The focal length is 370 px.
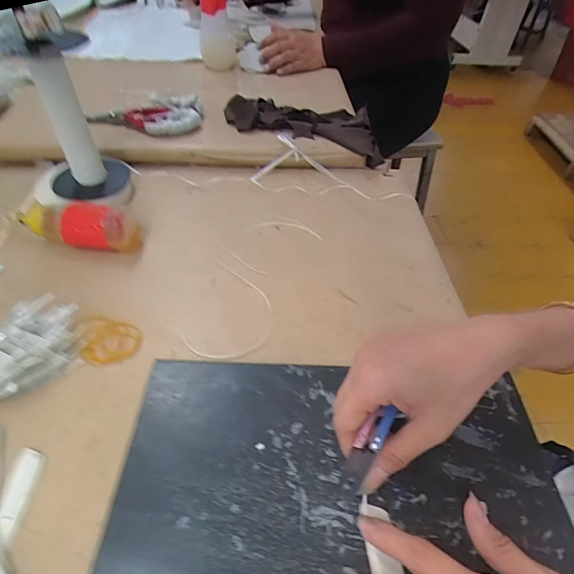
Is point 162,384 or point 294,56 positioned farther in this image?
point 294,56

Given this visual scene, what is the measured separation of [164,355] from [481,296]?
148.2 centimetres

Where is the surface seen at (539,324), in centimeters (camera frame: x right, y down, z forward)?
(17.1, 2.5, 25.1)

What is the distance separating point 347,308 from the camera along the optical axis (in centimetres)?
39.3

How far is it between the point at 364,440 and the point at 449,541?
80mm

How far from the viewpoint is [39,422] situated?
0.972 feet

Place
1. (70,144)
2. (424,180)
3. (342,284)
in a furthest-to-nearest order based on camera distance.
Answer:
(424,180), (70,144), (342,284)

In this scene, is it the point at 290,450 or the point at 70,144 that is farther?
the point at 70,144

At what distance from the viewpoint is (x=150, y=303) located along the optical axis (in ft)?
1.273

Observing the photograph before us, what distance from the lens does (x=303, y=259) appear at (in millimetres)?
447

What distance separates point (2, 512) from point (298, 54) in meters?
0.887

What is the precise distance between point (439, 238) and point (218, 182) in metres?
1.295

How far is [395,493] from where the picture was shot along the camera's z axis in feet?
0.836

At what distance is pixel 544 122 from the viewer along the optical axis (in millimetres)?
2101

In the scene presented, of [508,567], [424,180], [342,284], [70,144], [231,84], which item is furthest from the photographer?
[424,180]

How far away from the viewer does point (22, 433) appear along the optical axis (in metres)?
0.290

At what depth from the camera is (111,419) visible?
30.5 centimetres

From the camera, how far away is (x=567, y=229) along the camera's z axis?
158.4cm

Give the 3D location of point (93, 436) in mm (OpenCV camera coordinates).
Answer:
(-153, 118, 295)

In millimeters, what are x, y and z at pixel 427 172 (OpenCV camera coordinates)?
(460, -375, 1230)

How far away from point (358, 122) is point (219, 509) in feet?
1.844

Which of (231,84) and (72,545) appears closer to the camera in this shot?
(72,545)

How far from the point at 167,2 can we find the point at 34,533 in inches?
52.31
